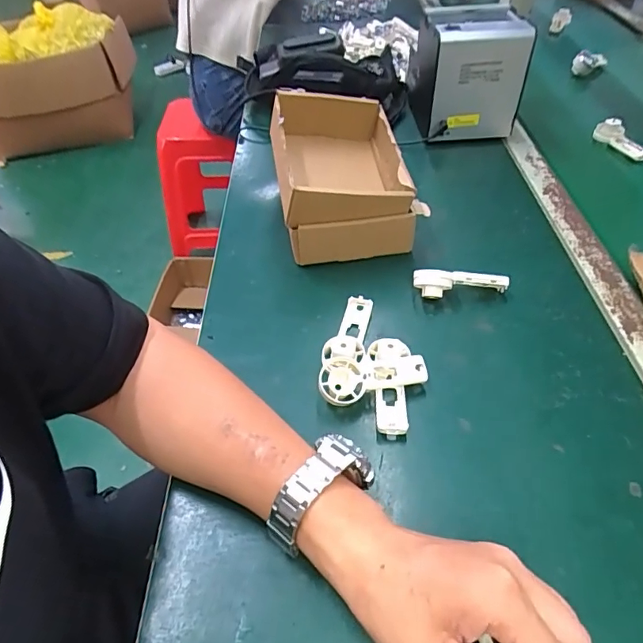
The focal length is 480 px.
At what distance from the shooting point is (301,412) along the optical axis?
41.3 cm

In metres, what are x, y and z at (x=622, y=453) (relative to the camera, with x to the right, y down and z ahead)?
(0.232, 0.102, 0.368)

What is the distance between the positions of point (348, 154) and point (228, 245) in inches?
7.49

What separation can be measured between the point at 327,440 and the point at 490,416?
15.7 centimetres

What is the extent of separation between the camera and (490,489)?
0.36 metres

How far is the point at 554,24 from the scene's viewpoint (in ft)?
3.66

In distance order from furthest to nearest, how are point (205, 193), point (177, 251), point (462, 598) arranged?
1. point (205, 193)
2. point (177, 251)
3. point (462, 598)

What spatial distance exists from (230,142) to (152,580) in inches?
45.25

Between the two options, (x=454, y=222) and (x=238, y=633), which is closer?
(x=238, y=633)

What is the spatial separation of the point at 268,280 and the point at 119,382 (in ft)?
0.71

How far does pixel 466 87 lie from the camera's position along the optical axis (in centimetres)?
65.5

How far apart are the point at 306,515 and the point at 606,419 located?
0.27 metres

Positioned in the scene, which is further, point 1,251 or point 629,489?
point 629,489

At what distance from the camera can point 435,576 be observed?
0.25 m

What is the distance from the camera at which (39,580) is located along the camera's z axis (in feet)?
0.96

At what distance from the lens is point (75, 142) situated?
1989 millimetres

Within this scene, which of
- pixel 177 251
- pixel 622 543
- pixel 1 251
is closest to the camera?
pixel 1 251

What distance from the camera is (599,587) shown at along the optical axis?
309 mm

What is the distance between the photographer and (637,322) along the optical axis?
18.28 inches

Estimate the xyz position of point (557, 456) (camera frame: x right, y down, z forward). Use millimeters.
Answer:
(185, 106, 372)

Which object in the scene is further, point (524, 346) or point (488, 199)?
point (488, 199)

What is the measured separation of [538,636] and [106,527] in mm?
413

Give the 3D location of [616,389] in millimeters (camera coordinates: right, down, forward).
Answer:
(252, 58, 406)
